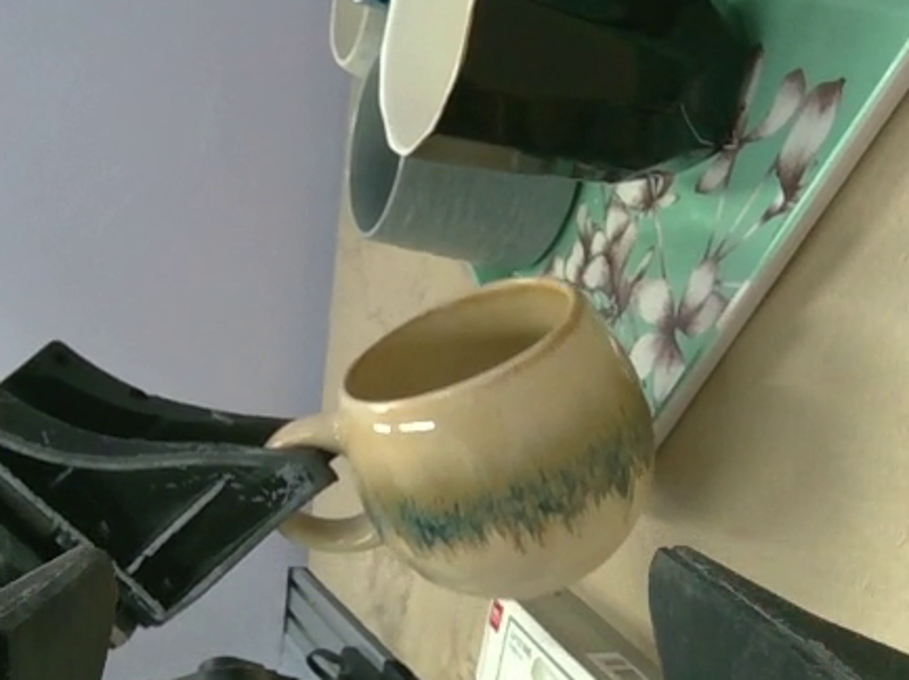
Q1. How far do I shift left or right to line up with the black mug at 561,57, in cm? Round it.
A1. Approximately 5 centimetres right.

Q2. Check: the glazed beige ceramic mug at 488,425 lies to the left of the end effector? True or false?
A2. false

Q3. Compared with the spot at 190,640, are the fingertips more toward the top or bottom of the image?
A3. The fingertips are closer to the top edge than the spot at 190,640.

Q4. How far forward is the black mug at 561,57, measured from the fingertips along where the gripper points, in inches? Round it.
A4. Something like 8 inches.

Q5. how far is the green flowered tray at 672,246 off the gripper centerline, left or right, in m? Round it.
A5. 0.11 metres right.

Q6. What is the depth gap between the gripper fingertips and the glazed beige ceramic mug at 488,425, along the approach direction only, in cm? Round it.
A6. About 9 centimetres along the axis.

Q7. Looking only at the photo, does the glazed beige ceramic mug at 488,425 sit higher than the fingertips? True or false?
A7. True.

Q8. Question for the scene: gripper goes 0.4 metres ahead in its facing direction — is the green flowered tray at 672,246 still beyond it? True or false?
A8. false

